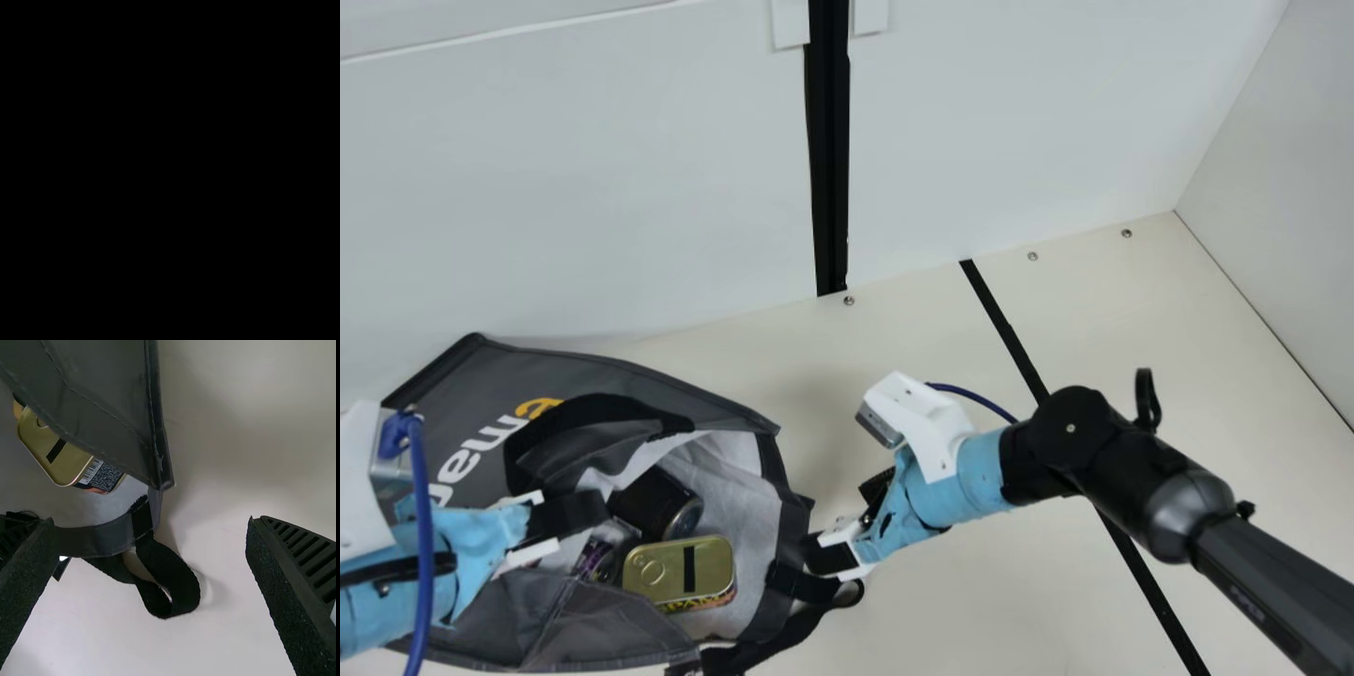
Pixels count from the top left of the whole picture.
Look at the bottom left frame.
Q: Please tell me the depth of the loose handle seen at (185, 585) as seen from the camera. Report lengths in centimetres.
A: 20.2
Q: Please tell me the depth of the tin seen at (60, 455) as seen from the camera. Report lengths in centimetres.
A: 22.1
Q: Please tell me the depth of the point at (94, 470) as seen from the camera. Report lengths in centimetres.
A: 21.5
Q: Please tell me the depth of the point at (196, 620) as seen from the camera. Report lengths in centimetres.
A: 20.1
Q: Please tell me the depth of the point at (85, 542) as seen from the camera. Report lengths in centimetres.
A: 24.2
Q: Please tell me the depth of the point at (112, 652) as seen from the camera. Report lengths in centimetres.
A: 22.9
